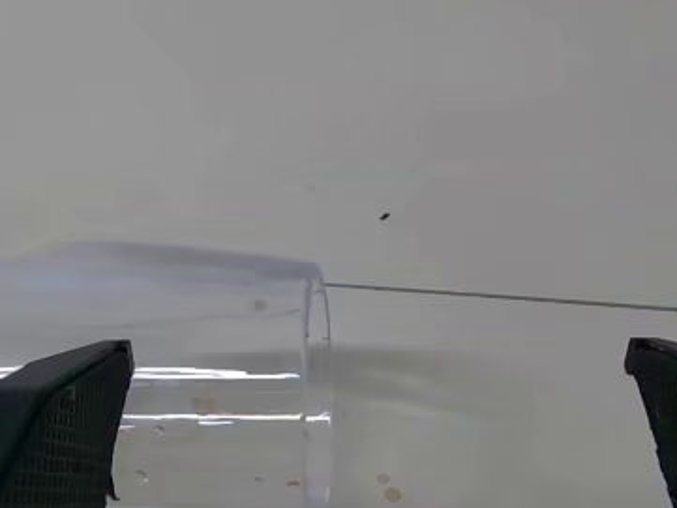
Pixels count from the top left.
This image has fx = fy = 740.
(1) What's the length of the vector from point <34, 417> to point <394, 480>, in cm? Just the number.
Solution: 11
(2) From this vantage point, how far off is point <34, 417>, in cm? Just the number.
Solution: 7
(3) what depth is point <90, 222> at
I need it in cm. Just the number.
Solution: 24
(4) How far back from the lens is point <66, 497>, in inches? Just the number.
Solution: 3
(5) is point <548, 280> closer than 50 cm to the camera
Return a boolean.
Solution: True
